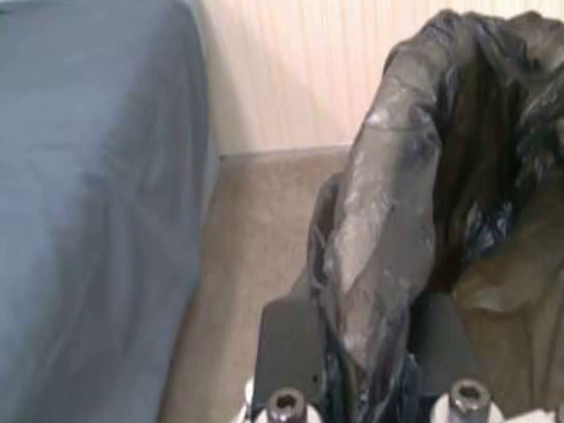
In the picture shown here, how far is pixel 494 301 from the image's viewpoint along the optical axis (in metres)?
0.19

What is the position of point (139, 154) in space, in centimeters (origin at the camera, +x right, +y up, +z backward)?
(-15.6, 4.5, -57.3)

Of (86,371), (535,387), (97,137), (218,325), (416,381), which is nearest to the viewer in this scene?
(416,381)

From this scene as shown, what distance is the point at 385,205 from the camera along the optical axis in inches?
4.81

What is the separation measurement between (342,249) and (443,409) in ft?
0.12

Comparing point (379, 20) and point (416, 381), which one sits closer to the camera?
point (416, 381)

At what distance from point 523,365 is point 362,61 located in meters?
0.70

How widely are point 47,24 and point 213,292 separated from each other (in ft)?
1.19

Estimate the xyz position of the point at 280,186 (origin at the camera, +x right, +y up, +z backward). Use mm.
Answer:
(-2, 32, -918)

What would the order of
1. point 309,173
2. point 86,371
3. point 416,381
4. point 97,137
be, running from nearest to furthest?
point 416,381
point 86,371
point 97,137
point 309,173

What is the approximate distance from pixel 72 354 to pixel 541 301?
15.03 inches

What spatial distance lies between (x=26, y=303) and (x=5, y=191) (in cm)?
11.5

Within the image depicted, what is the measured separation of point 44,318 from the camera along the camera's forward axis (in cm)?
41.6

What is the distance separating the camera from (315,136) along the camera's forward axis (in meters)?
0.94

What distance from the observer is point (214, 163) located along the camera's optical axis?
2.951 feet

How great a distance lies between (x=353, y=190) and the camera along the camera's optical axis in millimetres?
129

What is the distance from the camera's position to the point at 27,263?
42.5 centimetres

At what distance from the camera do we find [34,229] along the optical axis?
44.5 centimetres

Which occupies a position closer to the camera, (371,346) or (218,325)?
(371,346)

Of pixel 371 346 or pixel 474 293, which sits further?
pixel 474 293

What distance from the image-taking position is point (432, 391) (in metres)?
0.10

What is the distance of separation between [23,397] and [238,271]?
44.0 centimetres

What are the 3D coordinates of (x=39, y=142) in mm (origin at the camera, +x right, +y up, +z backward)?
(-245, 51, -532)
